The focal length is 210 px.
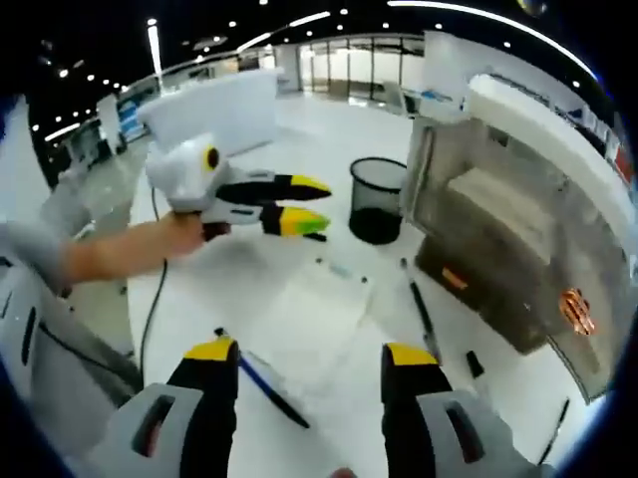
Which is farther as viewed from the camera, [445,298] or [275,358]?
[445,298]

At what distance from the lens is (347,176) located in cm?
42.5

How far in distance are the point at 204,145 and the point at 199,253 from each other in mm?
180

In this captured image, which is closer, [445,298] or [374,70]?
[445,298]

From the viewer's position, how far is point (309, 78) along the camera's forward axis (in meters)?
4.78

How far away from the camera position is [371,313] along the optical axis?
0.23 metres

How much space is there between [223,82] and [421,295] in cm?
58.3

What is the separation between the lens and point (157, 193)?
0.45 meters

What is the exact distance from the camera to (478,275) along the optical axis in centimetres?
17.5

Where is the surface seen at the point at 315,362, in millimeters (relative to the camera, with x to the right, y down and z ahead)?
(3, 117, 190)

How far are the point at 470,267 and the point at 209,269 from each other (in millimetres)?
328

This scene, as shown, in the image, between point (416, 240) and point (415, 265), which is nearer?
point (415, 265)

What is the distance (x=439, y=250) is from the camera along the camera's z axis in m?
0.21

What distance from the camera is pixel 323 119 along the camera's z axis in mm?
789

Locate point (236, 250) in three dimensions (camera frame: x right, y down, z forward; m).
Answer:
(-0.111, 0.006, 0.297)

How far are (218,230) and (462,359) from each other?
0.32 m

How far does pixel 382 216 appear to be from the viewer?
256 millimetres

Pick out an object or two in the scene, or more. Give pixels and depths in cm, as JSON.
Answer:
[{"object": "black pen", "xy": [421, 309], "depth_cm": 21.5}, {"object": "blue pen", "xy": [267, 386], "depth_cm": 17.1}]
